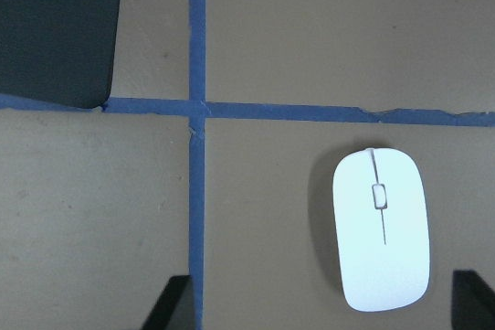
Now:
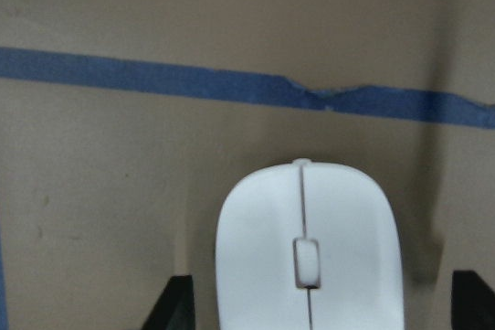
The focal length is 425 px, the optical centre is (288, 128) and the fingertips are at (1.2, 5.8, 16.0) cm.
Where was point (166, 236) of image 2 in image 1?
[297, 195]
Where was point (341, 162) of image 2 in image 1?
[387, 148]
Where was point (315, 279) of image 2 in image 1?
[384, 203]
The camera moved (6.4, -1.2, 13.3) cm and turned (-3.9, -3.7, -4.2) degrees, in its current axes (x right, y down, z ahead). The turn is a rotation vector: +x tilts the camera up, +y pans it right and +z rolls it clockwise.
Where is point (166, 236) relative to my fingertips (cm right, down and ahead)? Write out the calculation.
In image 1: (297, 195)
Lens distortion: small
Without the rotation = (297, 195) rotated by (3.9, 3.7, 4.2) degrees = (320, 167)
Disparity in x = 320 - 166 = 154 px
Pixels from centre = 320 - 288 = 32 px
Depth = (focal length * move right - pixels from centre * move ahead) / disparity = (425 * 6.4 - 32 * 13.3) / 154 = (2720 - 425.6) / 154 = 2294.4 / 154 = 14.9 cm
Right of the camera = (x - centre x) * depth / focal length = (166 - 288) * 14.9 / 425 = -4.3 cm
Down from the camera = (y - centre y) * depth / focal length = (236 - 128) * 14.9 / 425 = 3.8 cm
Offset = (right, down, depth) - fingertips = (-4.3, 3.8, 14.9) - (1.2, 5.8, 16.0) = (-5.5, -2.0, -1.1) cm
Would the fingertips close on that exact spot? no
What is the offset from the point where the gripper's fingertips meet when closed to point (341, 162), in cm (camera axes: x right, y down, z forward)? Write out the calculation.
In image 1: (387, 148)
Lens distortion: small
Without the rotation = (387, 148) rotated by (3.9, 3.7, 4.2) degrees = (416, 127)
Disparity in x = 416 - 341 = 75 px
Pixels from centre = 416 - 288 = 128 px
Depth = (focal length * move right - pixels from centre * move ahead) / disparity = (425 * 6.4 - 128 * 13.3) / 75 = (2720 - 1702.4) / 75 = 1017.6 / 75 = 13.6 cm
Right of the camera = (x - centre x) * depth / focal length = (341 - 288) * 13.6 / 425 = 1.7 cm
Down from the camera = (y - centre y) * depth / focal length = (162 - 128) * 13.6 / 425 = 1.1 cm
Offset = (right, down, depth) - fingertips = (1.7, 1.1, 13.6) - (1.2, 5.8, 16.0) = (0.5, -4.7, -2.4) cm
Would the fingertips close on that exact spot? no
